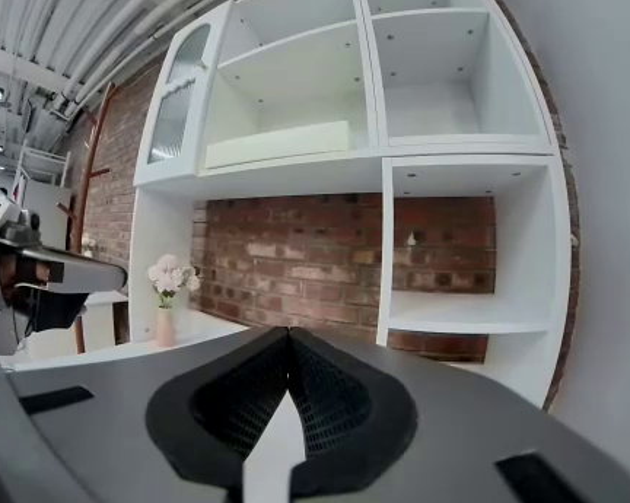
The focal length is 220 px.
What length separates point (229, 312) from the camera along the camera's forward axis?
80.4 cm

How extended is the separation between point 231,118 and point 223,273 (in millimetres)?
555

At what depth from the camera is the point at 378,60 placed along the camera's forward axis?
1.024ft

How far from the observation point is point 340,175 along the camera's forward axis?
436 millimetres

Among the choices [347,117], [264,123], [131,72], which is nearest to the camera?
[347,117]

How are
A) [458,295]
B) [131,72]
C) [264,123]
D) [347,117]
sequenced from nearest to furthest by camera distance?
[458,295], [347,117], [264,123], [131,72]

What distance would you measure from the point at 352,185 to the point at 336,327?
423mm

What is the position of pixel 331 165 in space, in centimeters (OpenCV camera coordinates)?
(3.2, -15.3, 37.7)

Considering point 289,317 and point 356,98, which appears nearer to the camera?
point 356,98

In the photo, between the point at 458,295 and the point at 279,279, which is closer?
the point at 458,295

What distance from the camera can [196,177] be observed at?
0.46 metres

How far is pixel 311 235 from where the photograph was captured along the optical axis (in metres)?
0.69

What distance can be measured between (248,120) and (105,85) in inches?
92.02

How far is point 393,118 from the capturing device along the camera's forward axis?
533 mm

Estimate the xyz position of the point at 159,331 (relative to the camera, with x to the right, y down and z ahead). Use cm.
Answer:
(-48.2, 27.1, 59.3)

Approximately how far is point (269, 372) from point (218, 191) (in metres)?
0.63

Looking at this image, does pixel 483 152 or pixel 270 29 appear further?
pixel 270 29

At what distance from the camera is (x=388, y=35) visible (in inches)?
13.50

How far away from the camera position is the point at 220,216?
31.75 inches

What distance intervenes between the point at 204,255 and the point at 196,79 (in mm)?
647

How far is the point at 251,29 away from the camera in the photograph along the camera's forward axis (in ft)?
1.75

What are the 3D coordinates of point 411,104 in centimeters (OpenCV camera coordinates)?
(28.1, -39.7, 51.3)

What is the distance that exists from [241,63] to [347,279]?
675 mm
